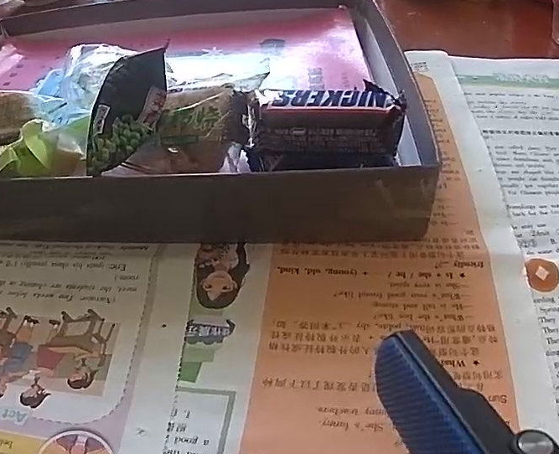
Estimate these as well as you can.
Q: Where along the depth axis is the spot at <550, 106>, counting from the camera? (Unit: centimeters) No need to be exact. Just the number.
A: 30
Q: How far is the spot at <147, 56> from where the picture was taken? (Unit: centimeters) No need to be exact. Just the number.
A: 21
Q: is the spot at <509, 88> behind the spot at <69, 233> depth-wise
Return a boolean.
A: True
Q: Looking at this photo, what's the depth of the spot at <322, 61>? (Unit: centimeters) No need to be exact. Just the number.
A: 32
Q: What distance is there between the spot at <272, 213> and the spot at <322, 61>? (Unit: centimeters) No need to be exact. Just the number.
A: 15
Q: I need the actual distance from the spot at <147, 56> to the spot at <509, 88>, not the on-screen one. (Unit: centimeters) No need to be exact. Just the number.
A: 24
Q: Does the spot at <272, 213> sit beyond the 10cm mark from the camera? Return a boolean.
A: True
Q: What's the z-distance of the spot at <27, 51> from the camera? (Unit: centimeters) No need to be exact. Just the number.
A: 36
